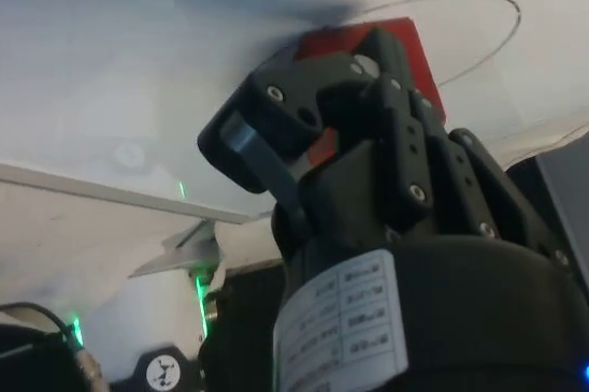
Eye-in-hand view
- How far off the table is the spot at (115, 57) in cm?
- 0.0cm.
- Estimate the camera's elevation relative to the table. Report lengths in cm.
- 11.6cm.
